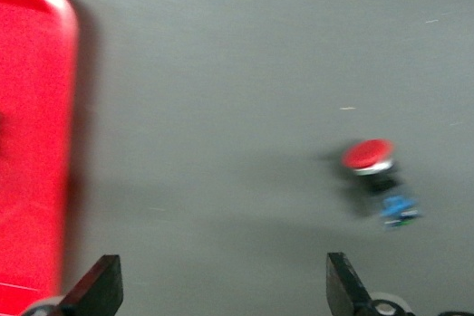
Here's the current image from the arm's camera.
How much should the claw move across and up or down to aim at the red button? (in meters) -> 0.115 right, 0.042 up
In the picture from the camera on the wrist, what's the up/down difference between the red tray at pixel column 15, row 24 and the gripper's direction line? (in meters) -> 0.157 up
Can you see if the red tray is left of the fingertips? -> yep
How far should I advance the hand so its fingertips are level with the red tray? (in meters) Digits only. -> 0.165
how much further does the gripper need to advance to be level with the red button
(in meters) Digits only. -> 0.146
